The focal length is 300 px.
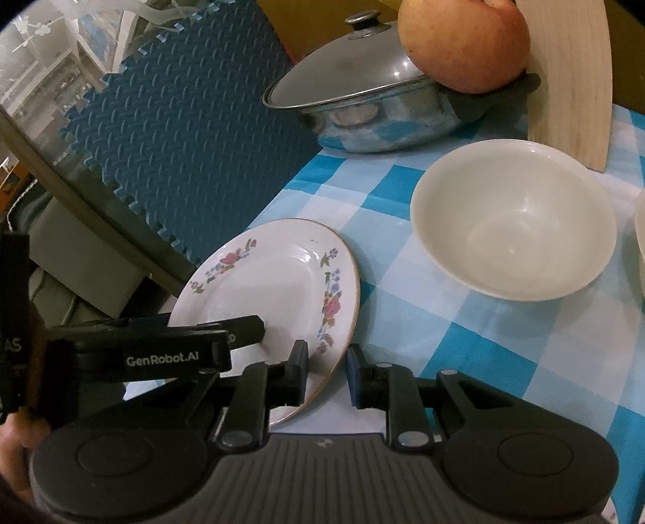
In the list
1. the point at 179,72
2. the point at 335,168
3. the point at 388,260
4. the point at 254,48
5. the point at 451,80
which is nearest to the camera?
the point at 451,80

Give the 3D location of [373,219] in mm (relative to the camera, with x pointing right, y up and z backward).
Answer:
(40, 49, -228)

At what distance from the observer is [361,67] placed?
0.932 feet

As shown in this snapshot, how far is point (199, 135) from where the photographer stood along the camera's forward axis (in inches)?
21.30

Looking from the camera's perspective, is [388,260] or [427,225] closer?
[427,225]

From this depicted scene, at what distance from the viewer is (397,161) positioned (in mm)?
254

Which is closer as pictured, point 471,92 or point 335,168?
point 471,92

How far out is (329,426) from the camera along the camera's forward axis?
156 millimetres

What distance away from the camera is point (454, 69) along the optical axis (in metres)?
0.125

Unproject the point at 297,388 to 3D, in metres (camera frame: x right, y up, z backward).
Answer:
(-0.009, -0.037, -0.100)

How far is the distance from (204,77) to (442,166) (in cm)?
57.1

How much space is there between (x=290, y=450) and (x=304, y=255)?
0.180m

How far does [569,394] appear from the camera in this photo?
0.344ft

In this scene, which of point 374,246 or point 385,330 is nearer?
point 385,330

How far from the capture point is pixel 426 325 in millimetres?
164

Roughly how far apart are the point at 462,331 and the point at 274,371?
0.350ft

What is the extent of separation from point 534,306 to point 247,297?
0.660 feet

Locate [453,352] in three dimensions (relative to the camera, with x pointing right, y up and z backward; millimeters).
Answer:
(70, -38, -149)

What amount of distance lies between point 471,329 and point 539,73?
0.642 ft

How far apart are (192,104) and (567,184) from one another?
24.88 inches

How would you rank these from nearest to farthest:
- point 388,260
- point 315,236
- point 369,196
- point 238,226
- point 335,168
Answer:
point 388,260 → point 315,236 → point 369,196 → point 335,168 → point 238,226

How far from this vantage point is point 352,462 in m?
0.051

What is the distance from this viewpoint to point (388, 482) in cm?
4.5
